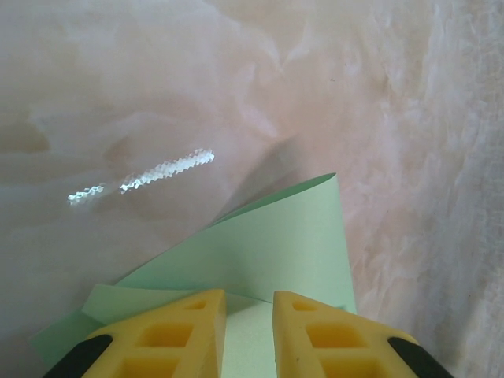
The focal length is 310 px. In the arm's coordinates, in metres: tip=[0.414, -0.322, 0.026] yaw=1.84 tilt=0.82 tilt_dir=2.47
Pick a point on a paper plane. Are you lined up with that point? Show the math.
Paper plane: at (276, 244)
Going straight down, the gripper lands at: (240, 300)
Gap right in the picture ≈ 0.012 m
Gap up in the picture ≈ 0.017 m
Picture right, in the arm's axes = (cos(yaw), sin(yaw)) = (cos(1.84), sin(1.84)) = (-0.266, 0.964)
Picture up, in the arm's axes = (-sin(yaw), cos(yaw)) = (-0.964, -0.266)
Move = gap right × picture right + gap up × picture up = 0.012 × (-0.266, 0.964) + 0.017 × (-0.964, -0.266) = (-0.020, 0.007) m
Target = tip + move = (0.414, -0.322) + (-0.020, 0.007) = (0.394, -0.315) m
Length of the move = √((-0.020)² + 0.007²) = 0.021 m
Lined up (within 0.02 m)? 0.021 ≥ 0.02, so no
